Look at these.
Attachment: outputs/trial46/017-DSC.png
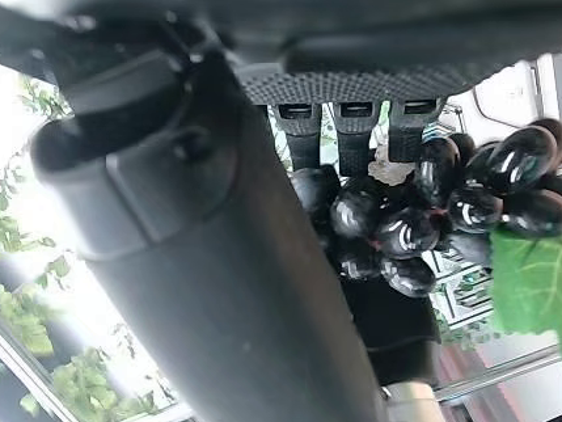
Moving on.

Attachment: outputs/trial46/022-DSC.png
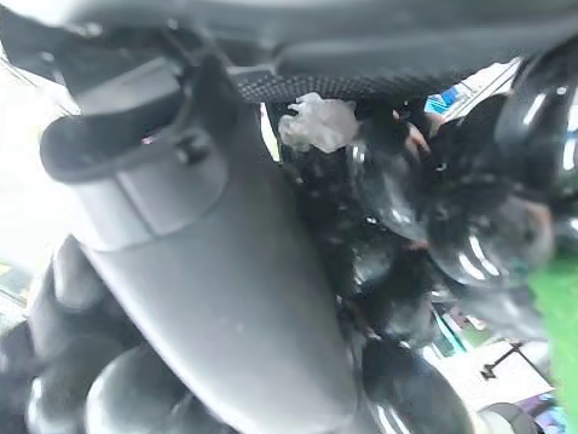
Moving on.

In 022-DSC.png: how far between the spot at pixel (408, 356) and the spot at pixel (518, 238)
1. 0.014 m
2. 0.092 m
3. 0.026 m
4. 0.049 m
4.

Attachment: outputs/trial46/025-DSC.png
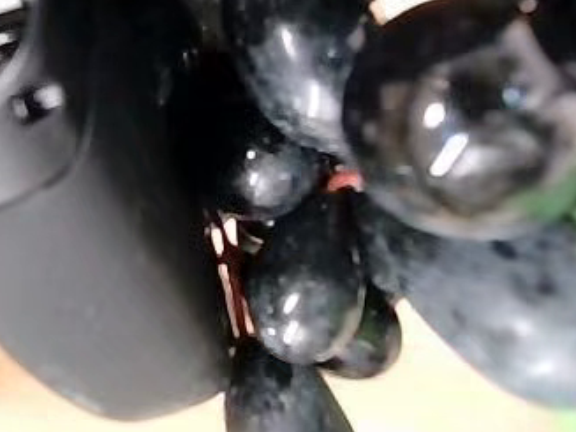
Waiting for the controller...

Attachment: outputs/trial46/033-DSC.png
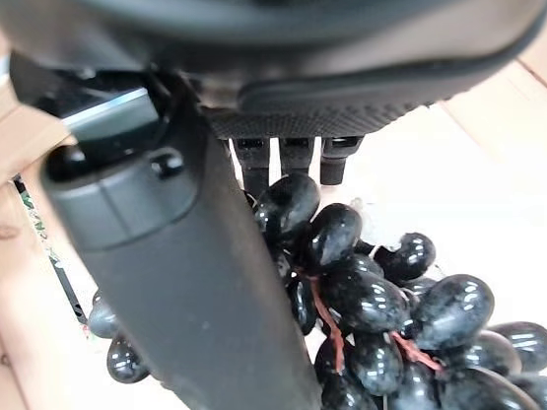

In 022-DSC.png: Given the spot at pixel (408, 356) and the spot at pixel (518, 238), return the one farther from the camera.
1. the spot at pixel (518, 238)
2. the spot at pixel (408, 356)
2.

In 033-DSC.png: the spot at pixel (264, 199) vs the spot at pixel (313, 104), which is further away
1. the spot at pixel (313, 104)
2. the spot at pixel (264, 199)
2.

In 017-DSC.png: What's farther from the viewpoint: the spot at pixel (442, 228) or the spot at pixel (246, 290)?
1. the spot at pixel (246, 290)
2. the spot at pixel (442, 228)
2.

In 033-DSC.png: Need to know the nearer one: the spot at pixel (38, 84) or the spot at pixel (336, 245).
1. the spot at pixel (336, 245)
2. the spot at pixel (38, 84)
2.

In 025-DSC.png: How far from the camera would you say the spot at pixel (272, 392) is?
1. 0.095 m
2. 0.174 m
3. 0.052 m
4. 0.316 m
1.

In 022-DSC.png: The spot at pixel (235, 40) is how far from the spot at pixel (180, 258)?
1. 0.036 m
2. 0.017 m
1.

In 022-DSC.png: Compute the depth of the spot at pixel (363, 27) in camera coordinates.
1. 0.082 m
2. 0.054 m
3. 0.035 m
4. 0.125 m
2.

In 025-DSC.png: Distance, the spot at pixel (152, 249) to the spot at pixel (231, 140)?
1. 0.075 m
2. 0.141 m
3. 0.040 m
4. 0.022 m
4.

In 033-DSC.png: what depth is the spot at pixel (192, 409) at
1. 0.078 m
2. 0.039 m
1.

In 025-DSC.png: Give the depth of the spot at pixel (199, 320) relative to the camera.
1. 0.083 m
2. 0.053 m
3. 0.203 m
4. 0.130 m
1.

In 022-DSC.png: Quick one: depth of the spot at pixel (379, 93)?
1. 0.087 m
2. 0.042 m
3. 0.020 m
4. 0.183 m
1.

